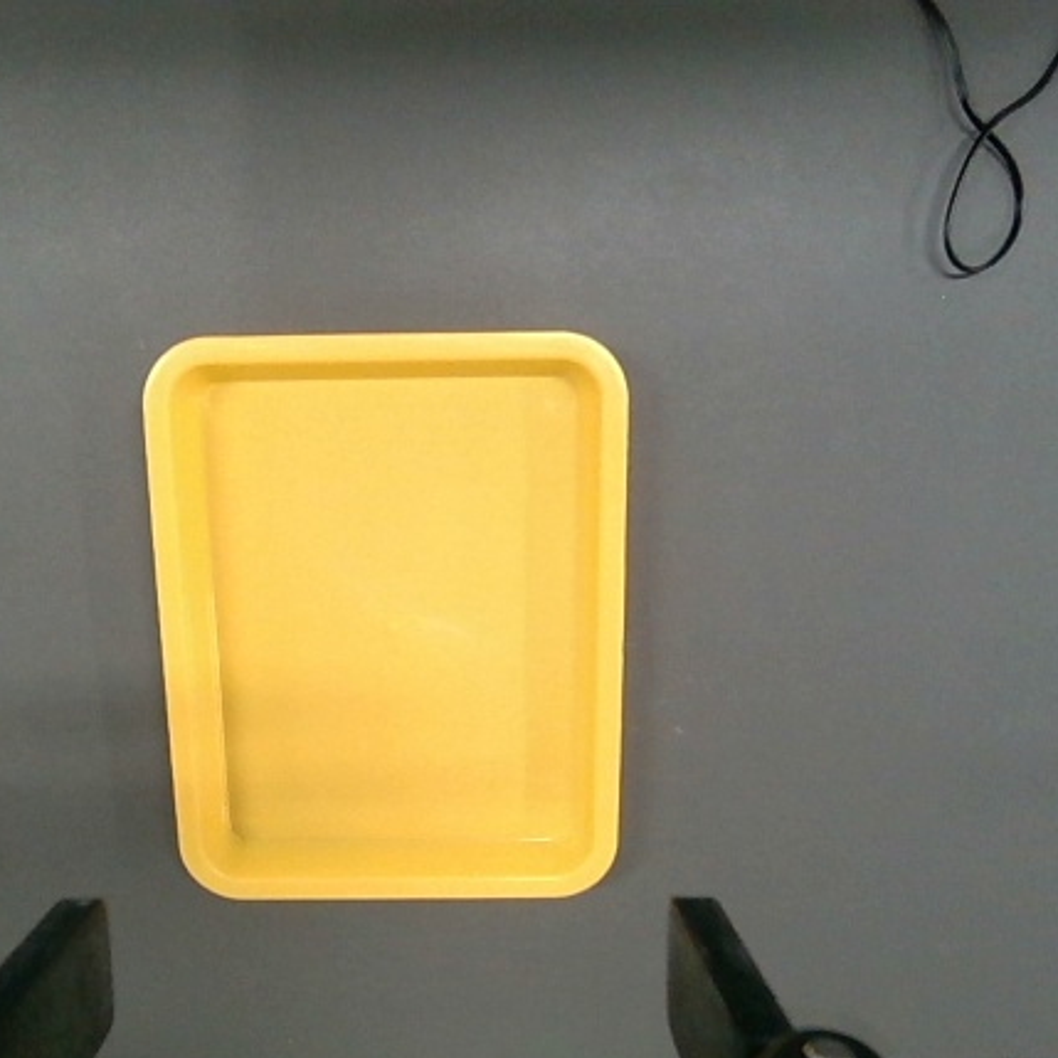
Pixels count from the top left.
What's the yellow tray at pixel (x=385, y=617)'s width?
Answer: 268 mm
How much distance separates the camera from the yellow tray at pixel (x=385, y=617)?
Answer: 575 mm
